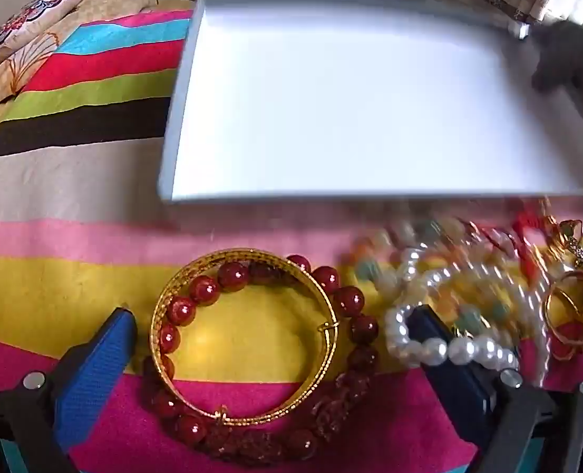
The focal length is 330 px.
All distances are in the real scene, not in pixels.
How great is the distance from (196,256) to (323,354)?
6.4cm

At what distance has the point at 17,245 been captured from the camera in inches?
4.96

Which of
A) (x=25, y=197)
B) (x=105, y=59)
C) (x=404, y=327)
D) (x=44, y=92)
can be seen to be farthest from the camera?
(x=105, y=59)

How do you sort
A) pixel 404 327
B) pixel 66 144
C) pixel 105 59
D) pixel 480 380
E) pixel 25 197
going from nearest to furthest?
pixel 480 380
pixel 404 327
pixel 25 197
pixel 66 144
pixel 105 59

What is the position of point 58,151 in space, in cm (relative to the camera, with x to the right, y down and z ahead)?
(-15.0, -5.3, 16.5)

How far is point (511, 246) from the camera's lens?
12.6cm

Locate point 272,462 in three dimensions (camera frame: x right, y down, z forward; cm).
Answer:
(-0.5, 7.0, 8.3)

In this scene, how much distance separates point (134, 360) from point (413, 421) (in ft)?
0.342

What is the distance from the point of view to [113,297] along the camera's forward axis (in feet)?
0.386

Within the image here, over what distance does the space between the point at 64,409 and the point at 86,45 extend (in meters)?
0.358

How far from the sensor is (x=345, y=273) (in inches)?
5.06

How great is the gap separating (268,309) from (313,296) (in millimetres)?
18

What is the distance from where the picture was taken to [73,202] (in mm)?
143

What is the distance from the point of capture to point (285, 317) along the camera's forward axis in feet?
0.388

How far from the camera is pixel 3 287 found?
11.3cm

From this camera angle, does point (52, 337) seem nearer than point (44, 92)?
Yes

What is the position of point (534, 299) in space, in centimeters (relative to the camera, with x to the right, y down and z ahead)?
(10.6, 2.9, 11.1)

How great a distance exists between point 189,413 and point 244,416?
0.019m

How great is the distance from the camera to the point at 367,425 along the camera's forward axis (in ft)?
0.318

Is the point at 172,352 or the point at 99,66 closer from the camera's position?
the point at 172,352

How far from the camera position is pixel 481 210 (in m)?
0.127

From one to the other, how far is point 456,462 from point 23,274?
0.205 m

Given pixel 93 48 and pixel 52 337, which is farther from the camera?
pixel 93 48
